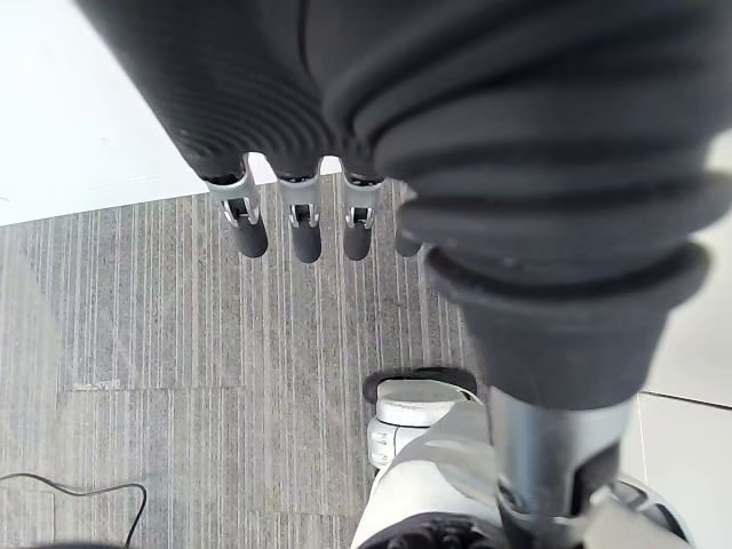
What is the distance between the camera and the grey striped floor at (x=137, y=343)? Measure in inches. A rough figure will do. Return JSON. Answer: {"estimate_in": 27}
What is the distance between the camera and the spot at pixel (x=637, y=178)? Measure in inches. A rough figure will do. Return JSON. Answer: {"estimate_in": 2}
What is the distance between the camera and the spot at pixel (x=629, y=238)? Measure in inches. A rough figure will do. Return JSON. Answer: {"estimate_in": 2}
What is the distance between the camera and the spot at pixel (x=715, y=364)? Measure in inches. A rough figure will do. Return JSON. Answer: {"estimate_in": 13}
